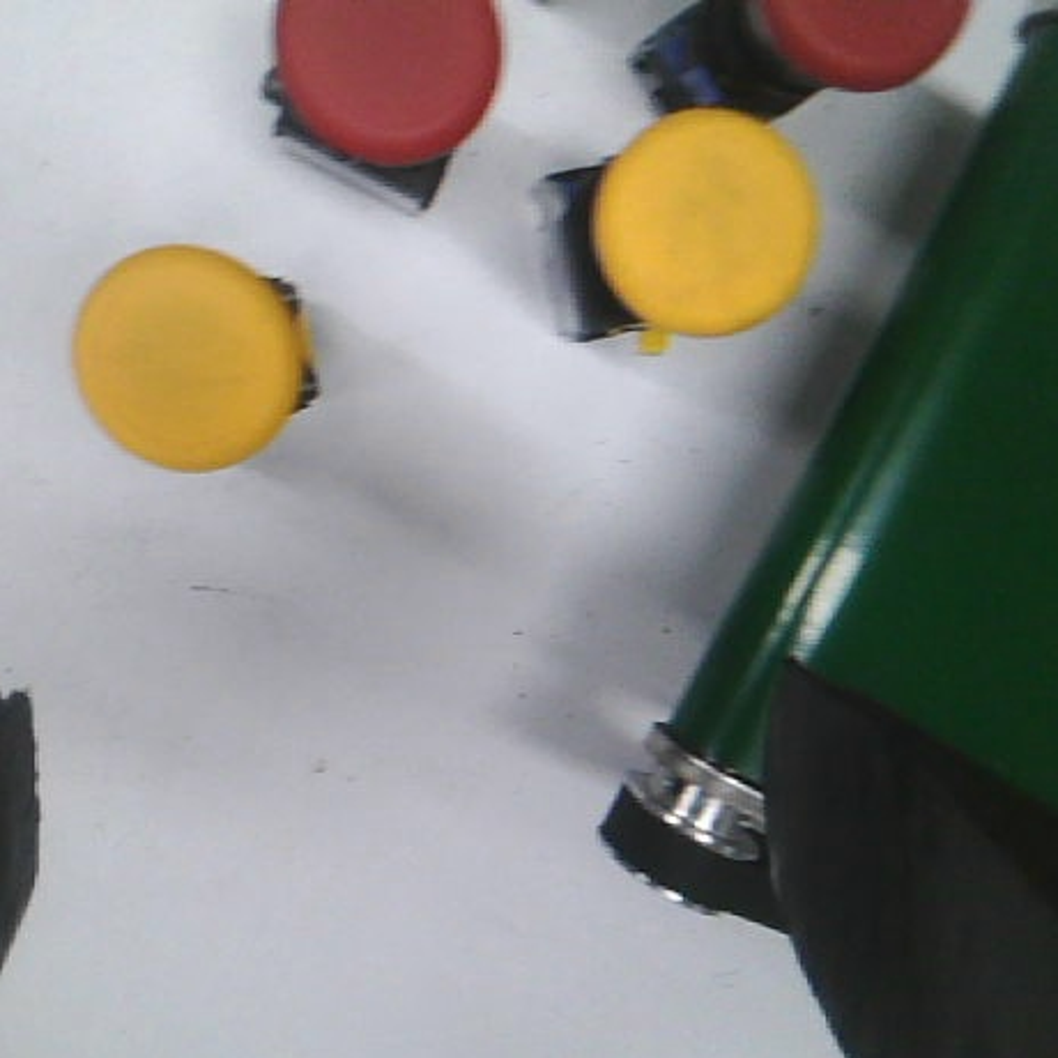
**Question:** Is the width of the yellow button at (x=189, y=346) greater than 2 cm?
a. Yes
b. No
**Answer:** a

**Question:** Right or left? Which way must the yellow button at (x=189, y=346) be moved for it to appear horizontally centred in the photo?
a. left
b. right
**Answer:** b

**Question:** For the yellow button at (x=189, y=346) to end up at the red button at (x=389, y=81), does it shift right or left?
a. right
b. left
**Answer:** a

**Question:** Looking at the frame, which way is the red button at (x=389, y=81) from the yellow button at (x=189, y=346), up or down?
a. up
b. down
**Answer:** a

